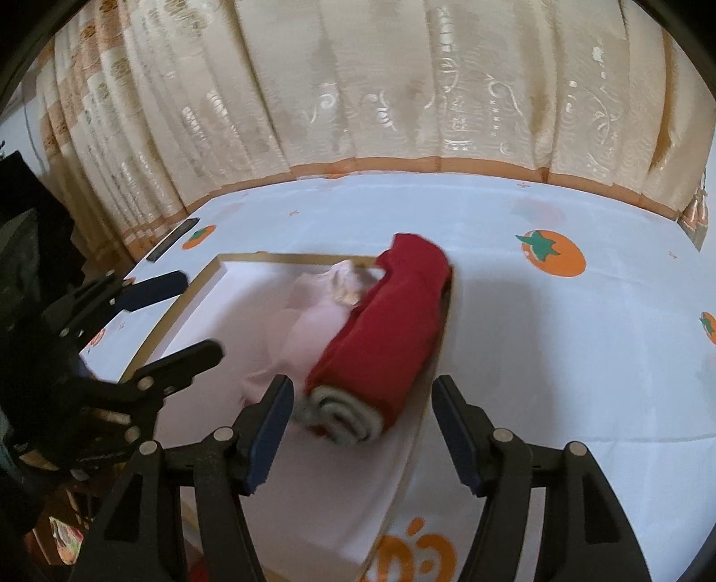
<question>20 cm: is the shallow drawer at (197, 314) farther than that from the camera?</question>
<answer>Yep.</answer>
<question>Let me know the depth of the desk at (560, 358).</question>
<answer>16.7 cm.</answer>
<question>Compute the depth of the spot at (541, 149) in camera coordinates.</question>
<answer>31.3 cm.</answer>
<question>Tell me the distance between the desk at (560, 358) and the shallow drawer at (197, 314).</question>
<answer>38.6 cm.</answer>
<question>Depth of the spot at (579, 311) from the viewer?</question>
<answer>18.7 cm.</answer>
